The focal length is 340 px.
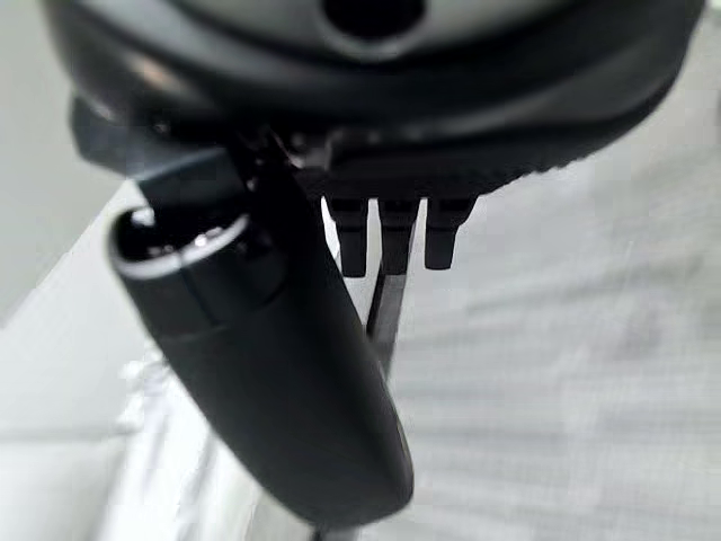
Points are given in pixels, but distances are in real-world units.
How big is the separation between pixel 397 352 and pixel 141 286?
842 mm

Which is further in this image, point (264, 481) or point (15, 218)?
point (15, 218)

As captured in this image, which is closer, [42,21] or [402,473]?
[402,473]

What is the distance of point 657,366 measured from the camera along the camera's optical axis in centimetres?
54.1

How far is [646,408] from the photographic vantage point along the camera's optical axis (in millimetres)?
525

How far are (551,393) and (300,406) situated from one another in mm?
679

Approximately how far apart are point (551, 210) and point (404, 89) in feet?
2.904

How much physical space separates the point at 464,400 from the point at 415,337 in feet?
0.661

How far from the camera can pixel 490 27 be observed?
0.042 m

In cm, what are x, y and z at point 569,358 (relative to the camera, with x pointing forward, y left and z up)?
(62.6, -38.6, -14.2)

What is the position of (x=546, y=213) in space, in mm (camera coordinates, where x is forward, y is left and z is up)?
(803, -442, 161)

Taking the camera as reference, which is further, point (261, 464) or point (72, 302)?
point (72, 302)

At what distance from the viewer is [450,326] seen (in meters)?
0.807

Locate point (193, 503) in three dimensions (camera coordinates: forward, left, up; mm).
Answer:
(481, 235, -313)

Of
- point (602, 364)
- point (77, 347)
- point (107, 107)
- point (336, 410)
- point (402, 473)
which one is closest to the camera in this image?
point (107, 107)

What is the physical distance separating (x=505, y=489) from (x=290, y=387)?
26.41 inches

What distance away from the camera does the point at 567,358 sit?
2.058 ft

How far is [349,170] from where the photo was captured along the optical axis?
0.060 metres

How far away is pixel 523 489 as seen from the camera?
56.8 centimetres

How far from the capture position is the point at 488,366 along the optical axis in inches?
27.76

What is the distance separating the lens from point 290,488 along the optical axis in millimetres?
83

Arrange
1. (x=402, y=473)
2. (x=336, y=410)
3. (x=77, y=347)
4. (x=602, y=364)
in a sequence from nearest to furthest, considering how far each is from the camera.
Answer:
(x=336, y=410) → (x=402, y=473) → (x=602, y=364) → (x=77, y=347)

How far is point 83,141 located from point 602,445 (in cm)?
70.3
